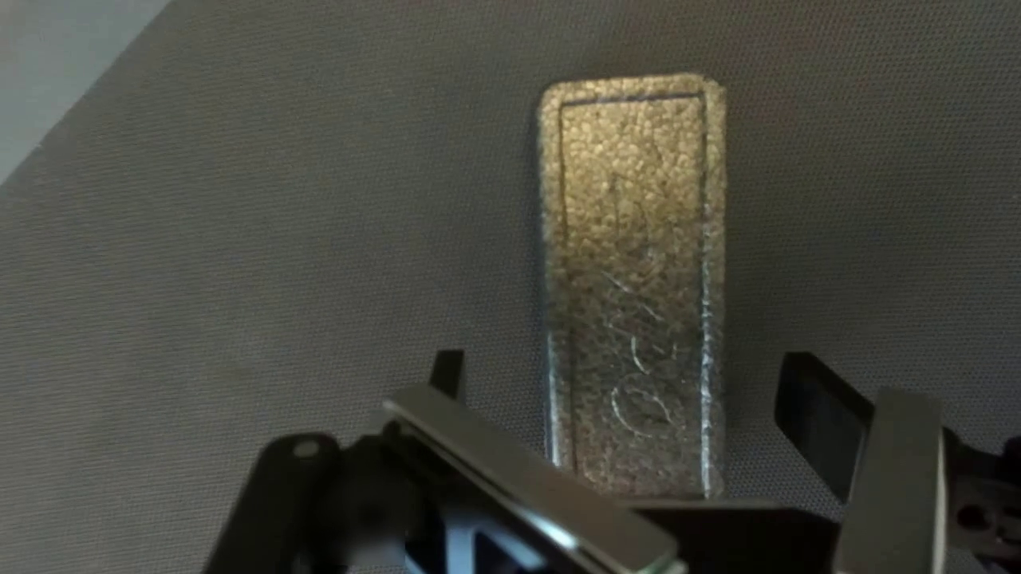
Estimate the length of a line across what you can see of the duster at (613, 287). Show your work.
Physical size ~ 5.0 cm
Opposite edges: (542, 287), (723, 287)
Size in the image = 723 - 542 = 181 px
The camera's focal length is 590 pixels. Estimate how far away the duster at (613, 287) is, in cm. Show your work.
Depth = focal length * physical size / size in the image = 590 * 5.0 / 181 = 16.3 cm
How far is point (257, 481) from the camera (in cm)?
9.2
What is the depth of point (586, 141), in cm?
15.8
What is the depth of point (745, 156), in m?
0.172
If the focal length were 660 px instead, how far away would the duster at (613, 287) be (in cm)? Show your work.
Depth = focal length * physical size / size in the image = 660 * 5.0 / 181 = 18.2 cm
